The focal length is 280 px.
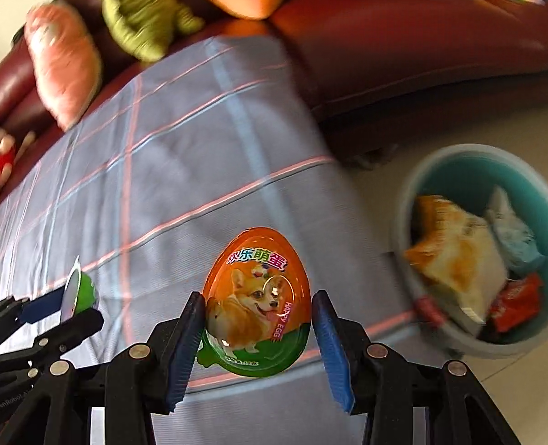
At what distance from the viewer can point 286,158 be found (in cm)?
24.8

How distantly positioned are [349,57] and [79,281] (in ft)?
1.775

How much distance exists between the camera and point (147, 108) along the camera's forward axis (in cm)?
39.6

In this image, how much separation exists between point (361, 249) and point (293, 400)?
4.49 inches

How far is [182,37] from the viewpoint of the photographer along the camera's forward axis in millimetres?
670

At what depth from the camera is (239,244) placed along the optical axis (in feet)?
0.410

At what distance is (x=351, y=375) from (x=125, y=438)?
5.8cm

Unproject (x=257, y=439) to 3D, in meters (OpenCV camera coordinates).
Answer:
(-0.009, 0.144, 0.145)

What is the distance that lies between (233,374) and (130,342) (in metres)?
0.104

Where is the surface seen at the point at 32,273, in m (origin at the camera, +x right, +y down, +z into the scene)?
(-0.378, 0.077, 0.311)

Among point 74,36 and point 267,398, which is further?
point 74,36

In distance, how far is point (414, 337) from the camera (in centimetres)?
15.7

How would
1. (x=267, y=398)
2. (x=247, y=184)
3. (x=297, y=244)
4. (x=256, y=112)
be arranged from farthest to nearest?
(x=256, y=112) → (x=247, y=184) → (x=297, y=244) → (x=267, y=398)

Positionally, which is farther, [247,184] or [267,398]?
[247,184]

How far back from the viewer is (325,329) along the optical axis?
0.092m

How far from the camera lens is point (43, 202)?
1.296 ft

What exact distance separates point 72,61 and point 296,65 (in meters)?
0.767

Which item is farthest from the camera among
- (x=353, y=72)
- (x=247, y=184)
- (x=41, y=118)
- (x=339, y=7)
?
(x=41, y=118)

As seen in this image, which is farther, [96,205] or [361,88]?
[361,88]

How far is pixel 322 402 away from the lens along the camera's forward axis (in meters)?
0.148

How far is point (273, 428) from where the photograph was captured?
14.7cm

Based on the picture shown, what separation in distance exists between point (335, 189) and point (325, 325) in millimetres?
150

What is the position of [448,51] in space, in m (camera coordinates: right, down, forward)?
(0.370, -0.357, 0.417)
